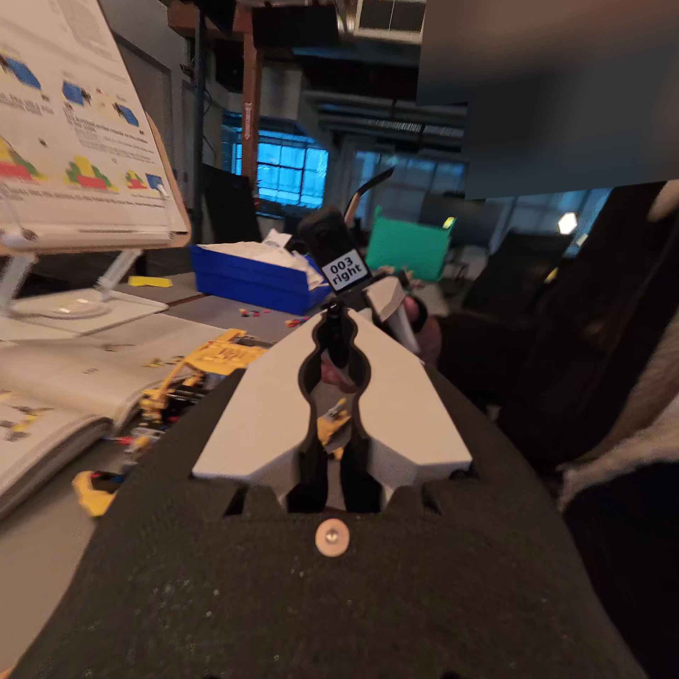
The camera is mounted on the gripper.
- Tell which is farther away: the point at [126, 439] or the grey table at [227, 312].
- The grey table at [227, 312] is deeper.
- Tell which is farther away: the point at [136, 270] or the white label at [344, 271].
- The point at [136, 270] is deeper.
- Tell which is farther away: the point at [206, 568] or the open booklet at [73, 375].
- The open booklet at [73, 375] is deeper.
